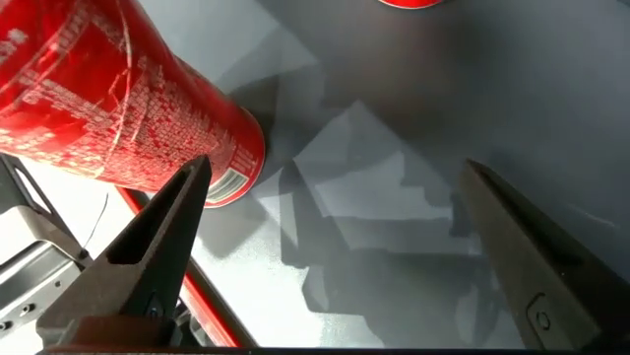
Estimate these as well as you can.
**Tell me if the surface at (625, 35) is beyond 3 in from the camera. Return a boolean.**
True

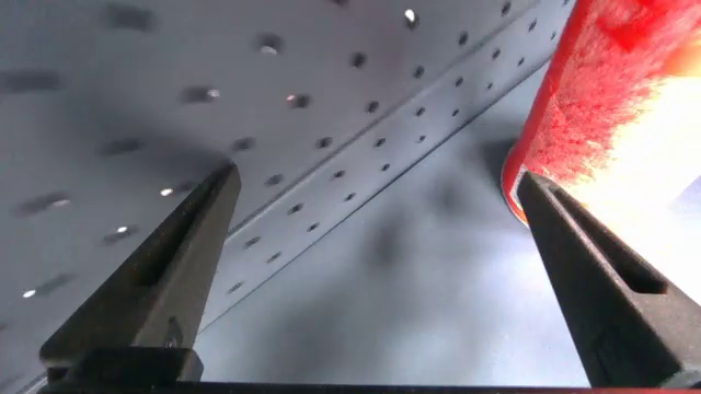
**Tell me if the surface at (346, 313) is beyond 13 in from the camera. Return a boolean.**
False

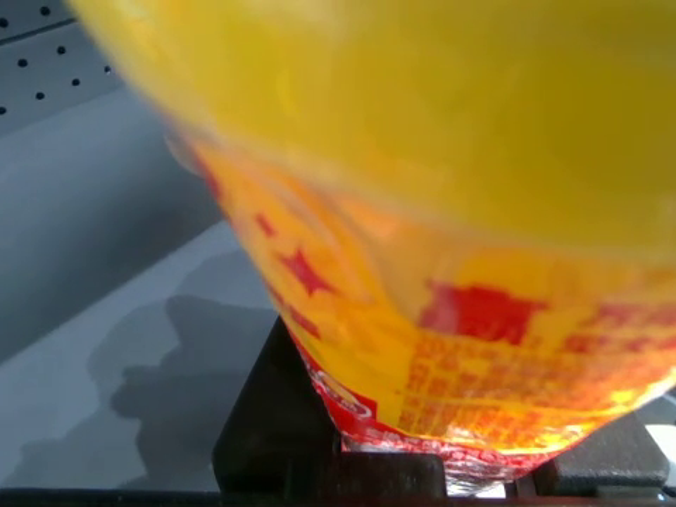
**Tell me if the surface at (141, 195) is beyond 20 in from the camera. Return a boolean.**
False

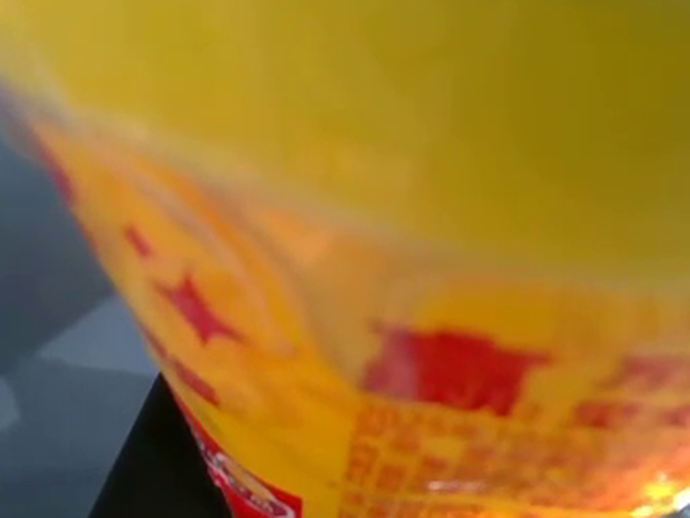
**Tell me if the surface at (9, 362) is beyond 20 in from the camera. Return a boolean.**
False

